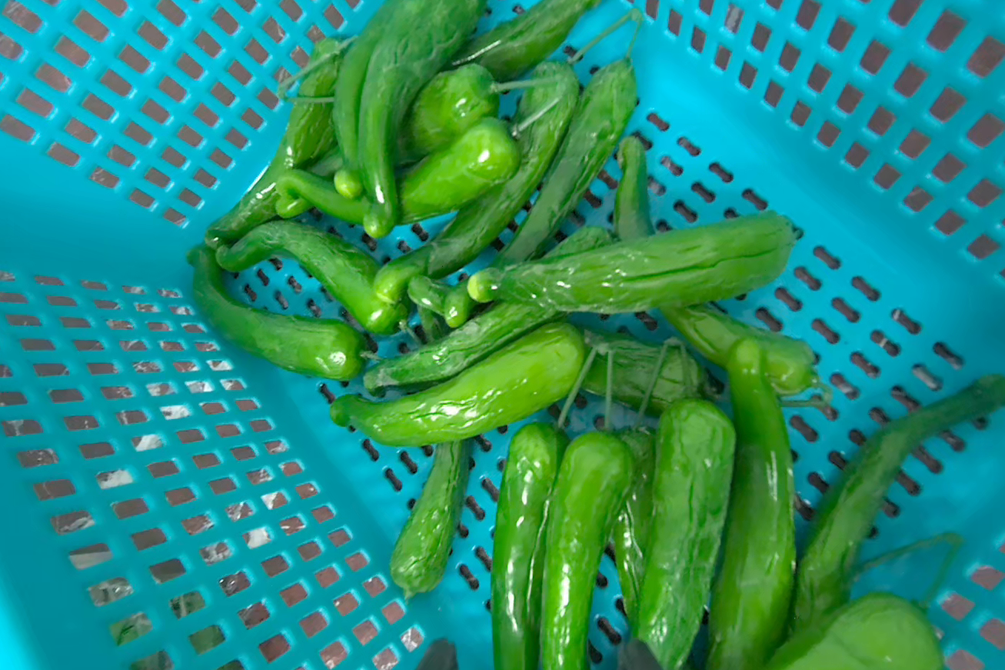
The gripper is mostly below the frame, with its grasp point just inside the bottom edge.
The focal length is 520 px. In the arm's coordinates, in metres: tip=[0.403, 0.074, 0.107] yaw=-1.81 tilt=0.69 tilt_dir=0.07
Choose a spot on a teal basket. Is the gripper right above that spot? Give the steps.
Teal basket: pixel (48, 396)
Spot straight below the gripper: (587, 597)
Error right in the image ≈ -0.165 m
Error up in the image ≈ 0.055 m
Image right, in the arm's axes = (cos(yaw), sin(yaw)) = (cos(-1.81), sin(-1.81)) = (-0.237, -0.972)
Image up, in the arm's axes = (-sin(yaw), cos(yaw)) = (0.972, -0.237)
Move = error right · image right + error up · image up = -0.165 · (-0.237, -0.972) + 0.055 · (0.972, -0.237) = (0.093, 0.147) m
Goal = tip + move = (0.403, 0.074) + (0.093, 0.147) = (0.496, 0.221) m
Distance to move = √(0.093² + 0.147²) = 0.174 m
Lined up (within 0.02 m)? 0.174 ≥ 0.02, so no
